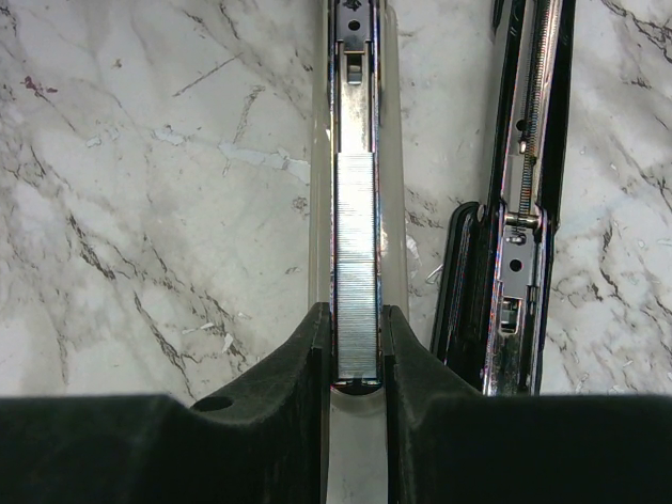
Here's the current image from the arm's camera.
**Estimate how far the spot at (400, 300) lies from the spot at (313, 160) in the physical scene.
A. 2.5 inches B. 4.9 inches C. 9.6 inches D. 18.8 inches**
A

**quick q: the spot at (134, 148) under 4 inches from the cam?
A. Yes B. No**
B

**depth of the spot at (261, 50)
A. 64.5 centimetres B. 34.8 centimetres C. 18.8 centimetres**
C

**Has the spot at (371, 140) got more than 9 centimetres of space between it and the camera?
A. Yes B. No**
A

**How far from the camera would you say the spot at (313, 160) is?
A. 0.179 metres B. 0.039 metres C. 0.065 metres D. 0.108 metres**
A

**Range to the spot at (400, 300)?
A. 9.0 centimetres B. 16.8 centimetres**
B

